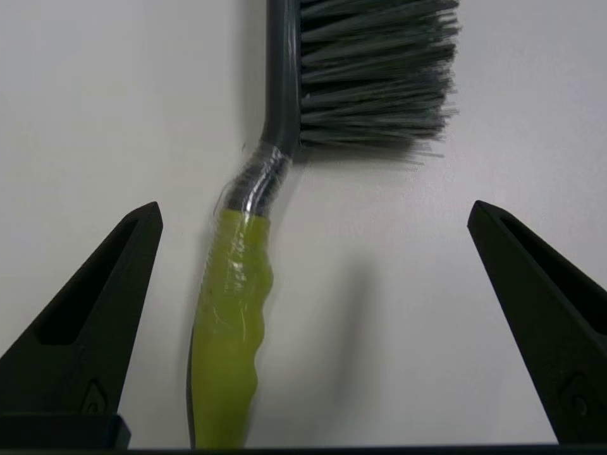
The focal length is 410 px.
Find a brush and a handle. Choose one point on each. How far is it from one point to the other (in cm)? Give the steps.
Brush: at (361, 52), depth: about 16.7 cm
Handle: at (237, 280), depth: about 15.6 cm
Gap in the image plane: about 10.5 cm
Depth gap = 16.7 - 15.6 = 1.1 cm
Distance = sqrt(gap in the image plane^2 + depth gap^2) = sqrt(10.5^2 + 1.1^2) = 10.6 cm
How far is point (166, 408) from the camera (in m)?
0.181
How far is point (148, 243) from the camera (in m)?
0.110
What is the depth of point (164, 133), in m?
0.191
